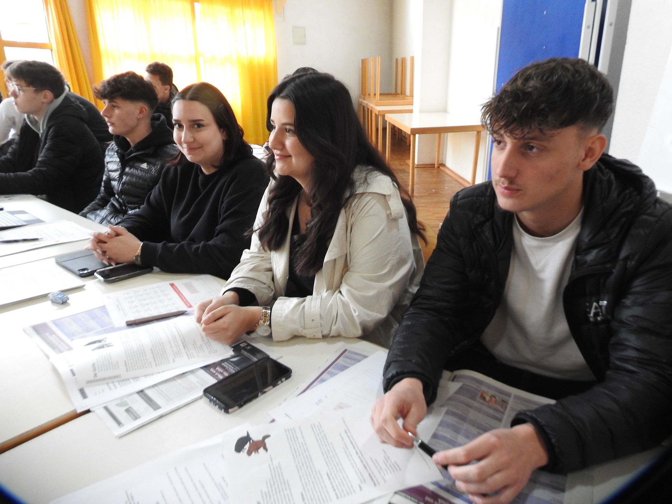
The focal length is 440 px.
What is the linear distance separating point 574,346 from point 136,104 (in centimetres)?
201

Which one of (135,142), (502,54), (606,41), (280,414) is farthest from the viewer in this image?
(502,54)

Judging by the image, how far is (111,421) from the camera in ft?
2.40

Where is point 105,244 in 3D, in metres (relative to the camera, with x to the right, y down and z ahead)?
(-0.72, -0.02, 1.38)

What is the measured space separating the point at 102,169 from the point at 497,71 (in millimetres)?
2508

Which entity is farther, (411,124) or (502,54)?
(411,124)

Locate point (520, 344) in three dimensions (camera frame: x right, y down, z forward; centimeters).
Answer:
(41, 21, 98)

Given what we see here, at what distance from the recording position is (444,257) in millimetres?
981

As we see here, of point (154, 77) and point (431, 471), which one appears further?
point (154, 77)

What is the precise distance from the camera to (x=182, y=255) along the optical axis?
1.35 metres

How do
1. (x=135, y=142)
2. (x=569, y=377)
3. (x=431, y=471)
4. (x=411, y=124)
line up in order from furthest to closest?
(x=411, y=124) → (x=135, y=142) → (x=569, y=377) → (x=431, y=471)

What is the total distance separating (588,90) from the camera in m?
0.74

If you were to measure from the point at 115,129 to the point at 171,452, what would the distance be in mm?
1808

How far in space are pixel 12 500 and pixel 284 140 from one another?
851mm

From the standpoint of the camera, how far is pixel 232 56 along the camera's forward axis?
6105 millimetres

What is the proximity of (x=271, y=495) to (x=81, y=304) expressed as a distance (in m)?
0.81

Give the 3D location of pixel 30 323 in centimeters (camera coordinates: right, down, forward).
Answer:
(-72, 17, 104)

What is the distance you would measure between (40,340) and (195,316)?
0.33m

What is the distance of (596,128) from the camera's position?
30.5 inches

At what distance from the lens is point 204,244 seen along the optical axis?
138 cm

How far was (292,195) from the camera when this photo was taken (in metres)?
1.24

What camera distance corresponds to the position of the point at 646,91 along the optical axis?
1.60 m

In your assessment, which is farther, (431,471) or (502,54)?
(502,54)
